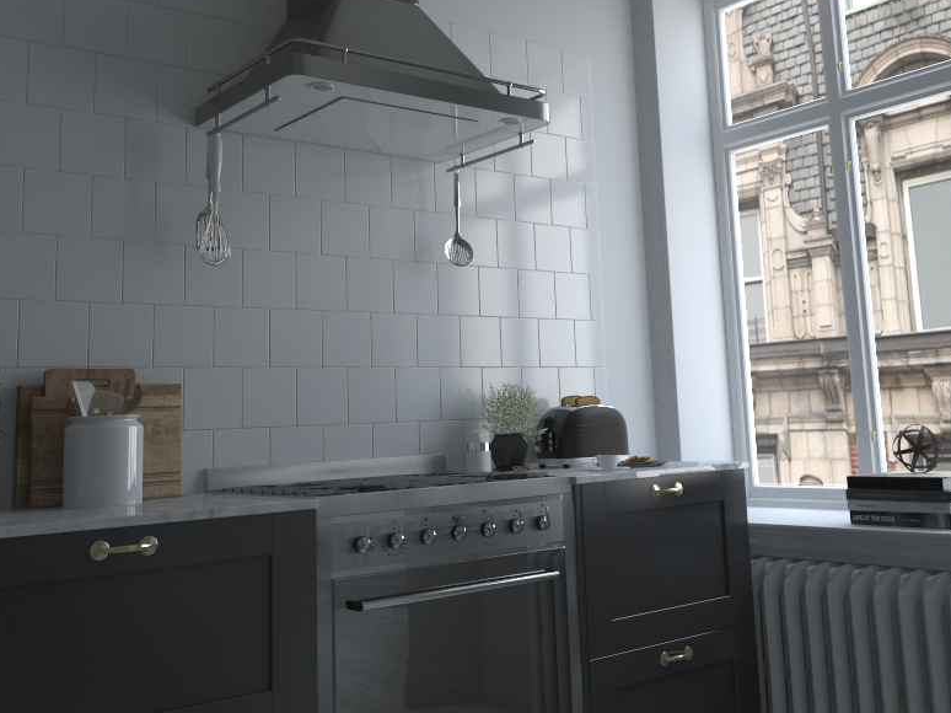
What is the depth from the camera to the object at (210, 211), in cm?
296.2
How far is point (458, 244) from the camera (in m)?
3.466
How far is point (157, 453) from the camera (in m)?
2.670
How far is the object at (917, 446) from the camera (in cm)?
333.5
